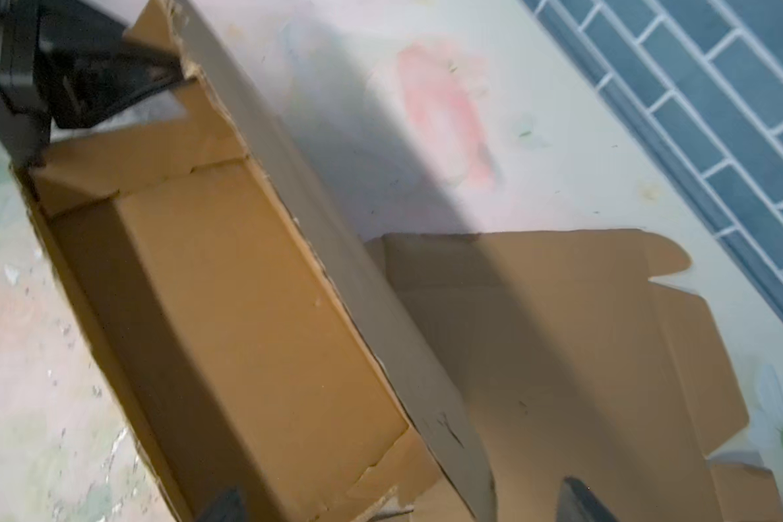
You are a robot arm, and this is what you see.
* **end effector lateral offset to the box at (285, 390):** left by 3.1 inches
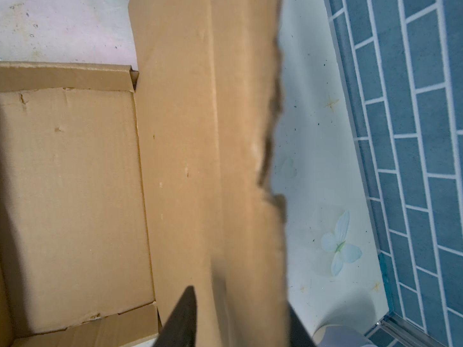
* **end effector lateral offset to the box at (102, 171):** left by 6.1 inches
